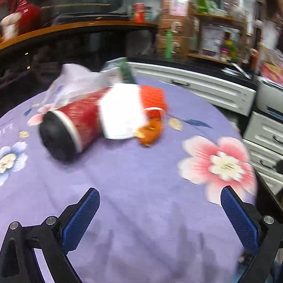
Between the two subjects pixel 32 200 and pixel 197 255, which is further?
pixel 32 200

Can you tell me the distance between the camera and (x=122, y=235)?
147 mm

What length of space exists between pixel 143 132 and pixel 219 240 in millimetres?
209

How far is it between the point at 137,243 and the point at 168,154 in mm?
148

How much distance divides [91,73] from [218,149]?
298mm

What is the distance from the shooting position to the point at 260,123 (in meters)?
0.609

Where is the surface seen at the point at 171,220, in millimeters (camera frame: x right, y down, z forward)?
(33, 92, 161)

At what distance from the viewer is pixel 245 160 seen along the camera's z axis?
228mm

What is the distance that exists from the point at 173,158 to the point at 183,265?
0.160 meters

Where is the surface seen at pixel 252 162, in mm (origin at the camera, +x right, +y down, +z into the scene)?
(648, 122, 731)

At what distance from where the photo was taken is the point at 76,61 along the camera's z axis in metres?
1.361

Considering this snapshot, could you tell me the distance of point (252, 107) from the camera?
611mm

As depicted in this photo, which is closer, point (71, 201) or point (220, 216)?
point (220, 216)

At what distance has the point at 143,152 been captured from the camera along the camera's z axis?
0.832 feet

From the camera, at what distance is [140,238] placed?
0.473ft

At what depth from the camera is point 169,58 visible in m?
0.843

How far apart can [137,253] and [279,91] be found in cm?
76.1

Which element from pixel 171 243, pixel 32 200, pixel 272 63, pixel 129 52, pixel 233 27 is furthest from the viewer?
pixel 129 52

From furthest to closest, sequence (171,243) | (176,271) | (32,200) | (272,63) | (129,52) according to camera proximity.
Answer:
(129,52)
(272,63)
(32,200)
(171,243)
(176,271)

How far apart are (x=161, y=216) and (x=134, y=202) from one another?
0.037 metres

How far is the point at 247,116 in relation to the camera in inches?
25.66

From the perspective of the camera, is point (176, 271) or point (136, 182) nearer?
point (176, 271)

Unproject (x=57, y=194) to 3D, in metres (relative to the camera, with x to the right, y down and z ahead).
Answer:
(-0.123, 0.073, 0.188)
